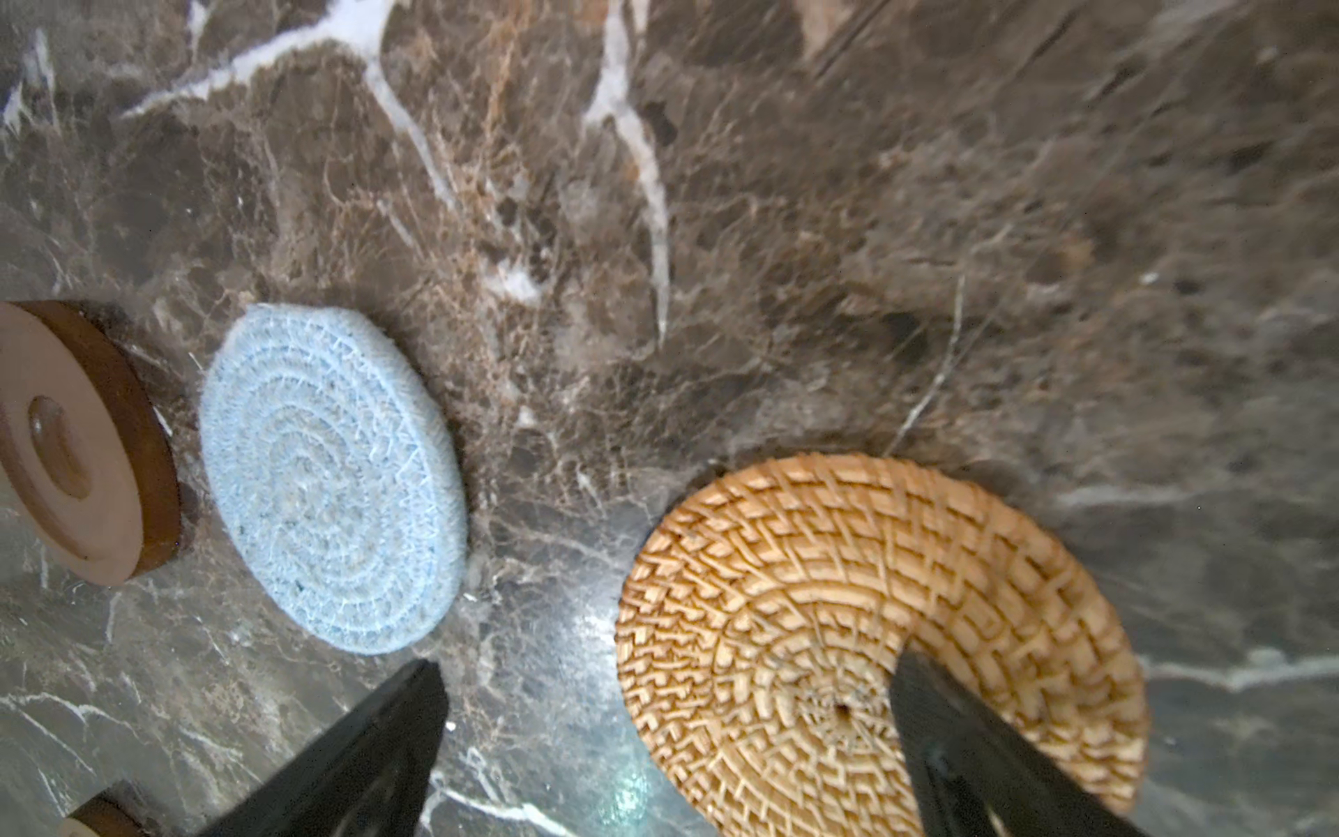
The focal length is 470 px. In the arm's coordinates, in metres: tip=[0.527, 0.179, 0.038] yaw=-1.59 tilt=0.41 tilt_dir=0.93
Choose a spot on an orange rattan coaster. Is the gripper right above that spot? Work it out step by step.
Orange rattan coaster: pixel (870, 615)
Where the gripper would land: (694, 630)
Offset right in the image ≈ 0.037 m
Offset up in the image ≈ 0.013 m
Image right, in the arm's axes = (cos(yaw), sin(yaw)) = (cos(-1.59), sin(-1.59)) = (-0.019, -1.000)
Image up, in the arm's axes = (-sin(yaw), cos(yaw)) = (1.000, -0.019)
Move = offset right × image right + offset up × image up = 0.037 × (-0.019, -1.000) + 0.013 × (1.000, -0.019) = (0.012, -0.037) m
Goal = tip + move = (0.527, 0.179) + (0.012, -0.037) = (0.539, 0.142) m
Distance to move = √(0.012² + (-0.037)²) = 0.039 m
Lined up (within 0.02 m)? 0.039 ≥ 0.02, so no
